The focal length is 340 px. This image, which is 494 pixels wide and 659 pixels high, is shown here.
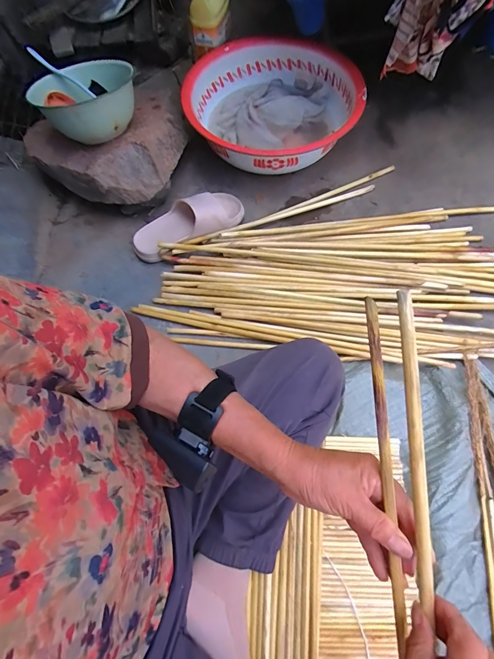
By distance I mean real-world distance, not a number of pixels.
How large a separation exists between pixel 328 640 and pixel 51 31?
142.8 cm

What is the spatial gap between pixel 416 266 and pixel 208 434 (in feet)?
1.872

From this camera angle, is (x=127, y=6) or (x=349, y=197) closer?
(x=349, y=197)

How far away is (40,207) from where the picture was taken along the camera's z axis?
79.7cm

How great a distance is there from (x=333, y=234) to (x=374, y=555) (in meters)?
0.575

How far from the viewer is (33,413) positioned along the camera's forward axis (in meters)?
0.207

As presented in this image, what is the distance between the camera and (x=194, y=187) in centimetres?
79.6

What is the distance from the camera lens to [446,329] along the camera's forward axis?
61.6 cm

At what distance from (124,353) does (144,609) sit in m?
0.215

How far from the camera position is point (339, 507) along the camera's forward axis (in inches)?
10.80

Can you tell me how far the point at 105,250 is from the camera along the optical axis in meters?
0.748

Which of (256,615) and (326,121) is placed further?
(326,121)

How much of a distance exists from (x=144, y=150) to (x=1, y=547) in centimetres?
72.0

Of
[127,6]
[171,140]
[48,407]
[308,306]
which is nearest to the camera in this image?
[48,407]

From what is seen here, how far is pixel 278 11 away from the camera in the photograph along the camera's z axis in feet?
3.292

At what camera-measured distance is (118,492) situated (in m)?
0.254

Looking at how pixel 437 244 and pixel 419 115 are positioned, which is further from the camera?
pixel 419 115

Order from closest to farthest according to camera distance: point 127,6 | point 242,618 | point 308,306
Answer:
point 242,618, point 308,306, point 127,6

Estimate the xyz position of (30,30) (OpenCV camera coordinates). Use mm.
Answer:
(-538, -742, 839)

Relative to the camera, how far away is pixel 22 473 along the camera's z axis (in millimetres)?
188

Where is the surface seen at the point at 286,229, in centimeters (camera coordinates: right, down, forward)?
(8.3, -21.1, 71.7)

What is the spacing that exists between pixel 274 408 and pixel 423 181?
0.683 metres

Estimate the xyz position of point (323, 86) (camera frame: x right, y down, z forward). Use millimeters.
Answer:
(189, -602, 837)
